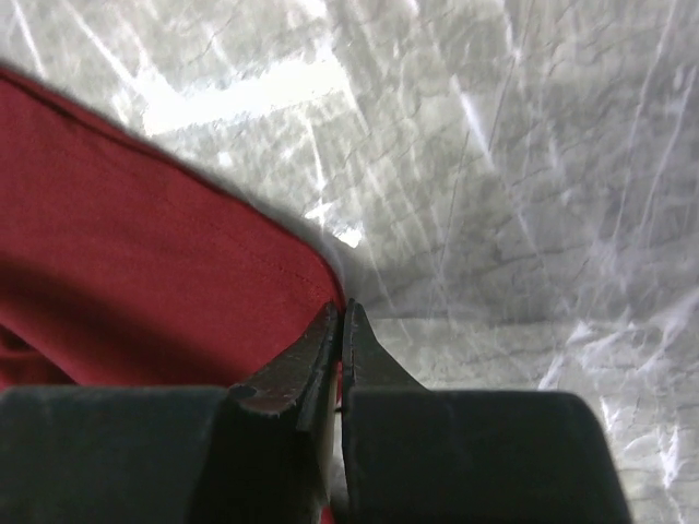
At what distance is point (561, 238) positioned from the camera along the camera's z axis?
0.403 feet

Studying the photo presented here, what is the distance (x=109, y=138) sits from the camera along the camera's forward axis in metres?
0.145

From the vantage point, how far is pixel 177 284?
0.168 meters

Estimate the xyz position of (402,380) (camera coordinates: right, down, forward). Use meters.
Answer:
(0.008, 0.023, 0.082)

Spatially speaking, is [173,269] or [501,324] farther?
[173,269]

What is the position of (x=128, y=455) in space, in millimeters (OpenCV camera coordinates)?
(-17, 14, 31)

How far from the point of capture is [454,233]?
0.130m

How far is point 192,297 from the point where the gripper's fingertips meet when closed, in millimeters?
64

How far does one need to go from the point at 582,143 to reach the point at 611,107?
0.033 ft

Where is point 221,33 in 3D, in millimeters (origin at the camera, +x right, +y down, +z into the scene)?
(-38, -64, 119)

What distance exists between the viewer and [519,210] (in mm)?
122

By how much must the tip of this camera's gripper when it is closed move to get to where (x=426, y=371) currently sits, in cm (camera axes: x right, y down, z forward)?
(3.1, 2.3, 1.0)

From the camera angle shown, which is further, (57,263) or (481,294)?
(57,263)

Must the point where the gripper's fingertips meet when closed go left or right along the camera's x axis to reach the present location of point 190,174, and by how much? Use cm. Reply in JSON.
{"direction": "left", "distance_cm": 5.1}

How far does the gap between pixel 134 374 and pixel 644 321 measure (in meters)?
0.195

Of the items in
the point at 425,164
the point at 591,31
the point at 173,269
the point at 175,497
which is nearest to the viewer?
the point at 175,497

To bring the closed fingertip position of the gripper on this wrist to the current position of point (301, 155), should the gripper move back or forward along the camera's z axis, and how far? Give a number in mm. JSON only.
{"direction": "back", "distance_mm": 18}

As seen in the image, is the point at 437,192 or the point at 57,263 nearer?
the point at 437,192

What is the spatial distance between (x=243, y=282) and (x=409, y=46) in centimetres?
9.8

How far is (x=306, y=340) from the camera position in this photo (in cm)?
10.6

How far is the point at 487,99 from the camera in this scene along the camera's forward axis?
11.0 cm

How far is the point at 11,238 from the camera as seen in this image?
0.179m

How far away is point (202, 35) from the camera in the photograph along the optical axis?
0.397 feet

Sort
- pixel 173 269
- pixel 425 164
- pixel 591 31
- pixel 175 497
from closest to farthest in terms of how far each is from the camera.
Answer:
pixel 175 497, pixel 591 31, pixel 425 164, pixel 173 269

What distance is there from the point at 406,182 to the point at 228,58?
0.205 ft

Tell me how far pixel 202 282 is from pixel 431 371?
0.093 m
